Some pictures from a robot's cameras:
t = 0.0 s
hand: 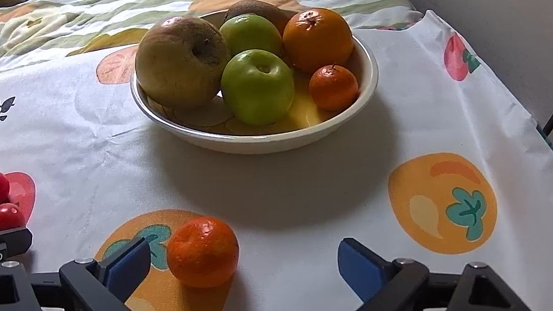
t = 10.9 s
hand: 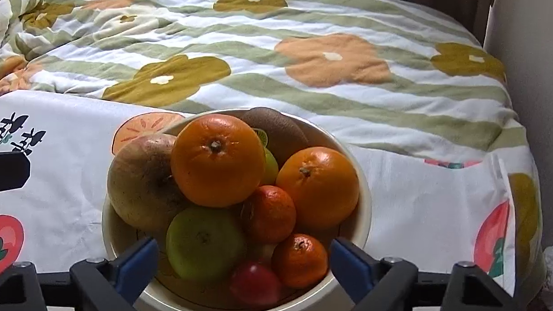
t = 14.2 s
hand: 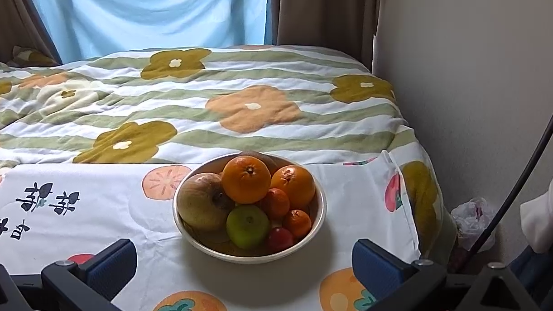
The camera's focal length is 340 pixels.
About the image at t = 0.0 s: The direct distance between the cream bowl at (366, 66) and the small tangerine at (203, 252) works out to 19.5 centimetres.
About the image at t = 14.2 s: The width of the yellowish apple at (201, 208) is 5.9 centimetres.
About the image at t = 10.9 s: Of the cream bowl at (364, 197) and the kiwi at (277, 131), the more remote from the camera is the kiwi.
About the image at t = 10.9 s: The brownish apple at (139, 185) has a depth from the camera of 21.8 centimetres.
